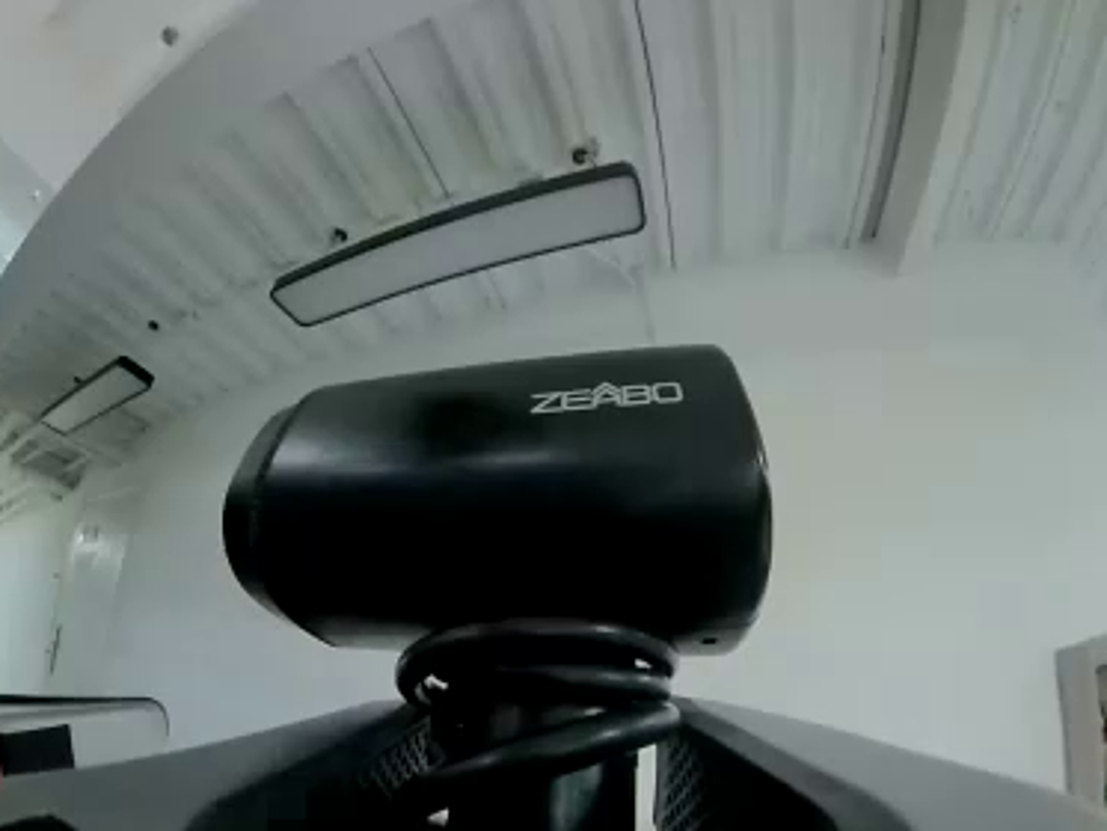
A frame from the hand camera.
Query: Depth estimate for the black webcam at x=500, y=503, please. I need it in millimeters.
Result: 89 mm
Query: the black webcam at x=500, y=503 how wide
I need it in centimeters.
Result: 5.8 cm
